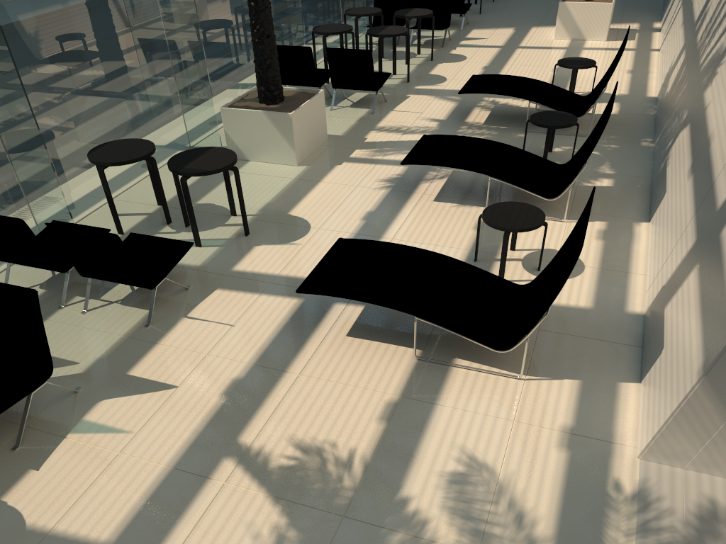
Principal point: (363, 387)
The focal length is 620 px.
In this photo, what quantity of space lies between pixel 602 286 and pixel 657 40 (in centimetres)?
944

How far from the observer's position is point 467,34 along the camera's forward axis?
12948mm

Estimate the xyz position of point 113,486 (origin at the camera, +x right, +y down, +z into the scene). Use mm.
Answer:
(-1602, 639, 3974)

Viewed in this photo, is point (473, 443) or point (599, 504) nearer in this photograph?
point (599, 504)

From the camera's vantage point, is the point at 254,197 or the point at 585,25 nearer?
the point at 254,197

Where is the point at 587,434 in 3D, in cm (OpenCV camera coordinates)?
(151, 32, 416)

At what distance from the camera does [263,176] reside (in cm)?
767

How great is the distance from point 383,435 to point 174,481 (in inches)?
55.3

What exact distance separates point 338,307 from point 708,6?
6.78m

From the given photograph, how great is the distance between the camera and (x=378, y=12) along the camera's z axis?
36.8 feet

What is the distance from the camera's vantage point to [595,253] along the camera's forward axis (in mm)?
5967

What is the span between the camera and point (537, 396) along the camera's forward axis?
447cm

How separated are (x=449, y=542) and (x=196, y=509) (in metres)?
1.55

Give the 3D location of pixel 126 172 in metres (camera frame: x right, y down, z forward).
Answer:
(-2.85, -2.59, 7.46)

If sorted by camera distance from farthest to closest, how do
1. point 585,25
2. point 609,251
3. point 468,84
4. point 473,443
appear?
point 585,25, point 468,84, point 609,251, point 473,443

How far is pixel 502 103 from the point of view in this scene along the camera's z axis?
9478 mm

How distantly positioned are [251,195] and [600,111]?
5391 mm

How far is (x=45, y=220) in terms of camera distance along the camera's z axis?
631 cm

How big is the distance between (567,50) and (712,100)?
6974 mm

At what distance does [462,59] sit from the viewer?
11.5 metres

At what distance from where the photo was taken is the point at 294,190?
7.32 metres

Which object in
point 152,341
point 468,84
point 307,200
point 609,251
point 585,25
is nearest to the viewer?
point 152,341

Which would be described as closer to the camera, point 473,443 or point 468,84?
point 473,443
